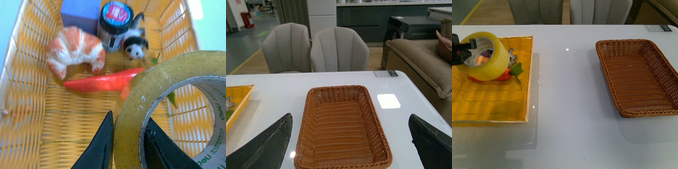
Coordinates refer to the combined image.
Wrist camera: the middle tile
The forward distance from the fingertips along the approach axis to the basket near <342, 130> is 0.264 m.
